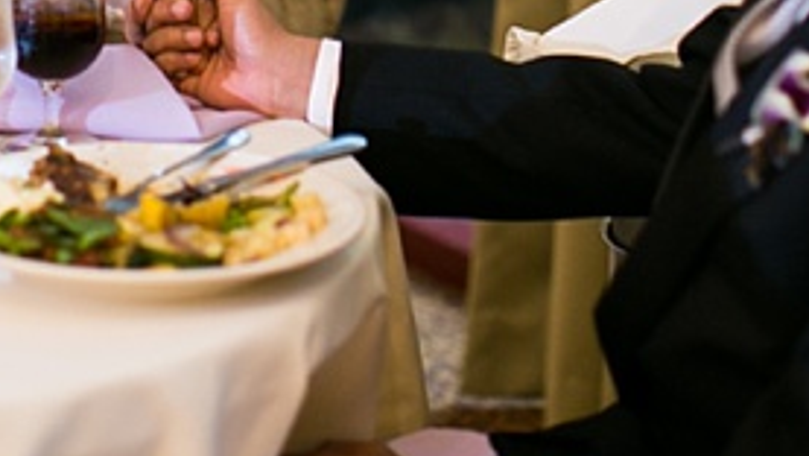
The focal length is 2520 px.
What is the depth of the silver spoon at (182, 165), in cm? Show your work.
Opposite edges: (124, 201), (248, 131)
Real span across the view ~ 10.6 cm
Apparent span = sqrt((248 - 124)**2 + (201 - 131)**2) = 142 px
Distance = focal length * real span / apparent span = 2520 * 10.6 / 142 = 188.1 cm
